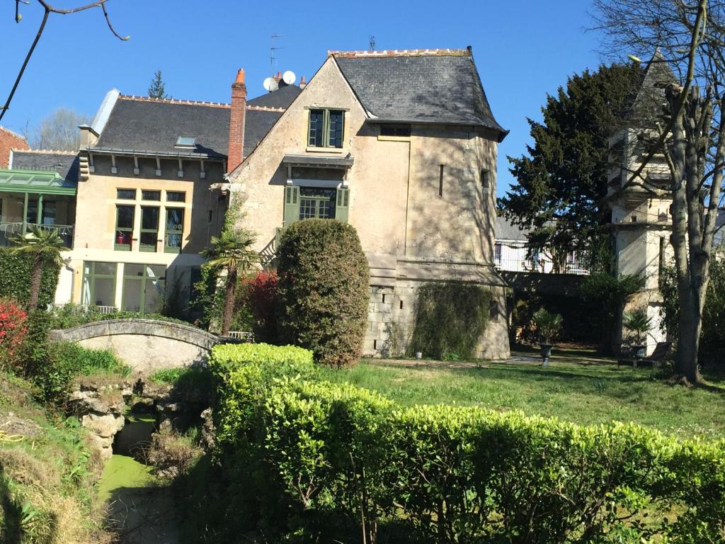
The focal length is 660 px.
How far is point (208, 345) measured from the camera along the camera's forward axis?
18.0 m

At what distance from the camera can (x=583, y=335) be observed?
28594 mm

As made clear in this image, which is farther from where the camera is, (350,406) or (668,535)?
(350,406)

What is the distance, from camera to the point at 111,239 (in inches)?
1032

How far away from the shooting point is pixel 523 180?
28766 millimetres

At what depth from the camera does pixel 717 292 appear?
18.7m

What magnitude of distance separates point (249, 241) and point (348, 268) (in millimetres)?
6780

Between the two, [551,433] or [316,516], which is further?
[316,516]

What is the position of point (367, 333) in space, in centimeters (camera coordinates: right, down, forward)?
(15, 201, 2156)

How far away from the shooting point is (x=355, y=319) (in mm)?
15359

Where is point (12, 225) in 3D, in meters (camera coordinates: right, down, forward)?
(-14.31, -1.90, 27.14)

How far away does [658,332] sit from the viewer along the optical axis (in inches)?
951

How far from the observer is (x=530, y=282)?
28953 millimetres

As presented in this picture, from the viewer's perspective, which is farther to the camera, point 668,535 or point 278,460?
point 278,460

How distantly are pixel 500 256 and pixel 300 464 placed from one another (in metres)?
43.9

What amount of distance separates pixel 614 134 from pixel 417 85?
23.0 ft

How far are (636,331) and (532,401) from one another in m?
13.8

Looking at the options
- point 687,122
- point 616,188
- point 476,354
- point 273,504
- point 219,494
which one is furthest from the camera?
point 616,188

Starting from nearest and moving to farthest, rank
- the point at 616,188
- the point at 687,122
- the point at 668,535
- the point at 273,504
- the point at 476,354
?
the point at 668,535 → the point at 273,504 → the point at 687,122 → the point at 476,354 → the point at 616,188

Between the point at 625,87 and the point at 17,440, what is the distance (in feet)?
55.3

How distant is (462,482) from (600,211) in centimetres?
2398

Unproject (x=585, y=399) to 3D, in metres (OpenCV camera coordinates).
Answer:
(4.22, 2.40, 12.54)

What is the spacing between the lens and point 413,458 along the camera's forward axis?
576cm
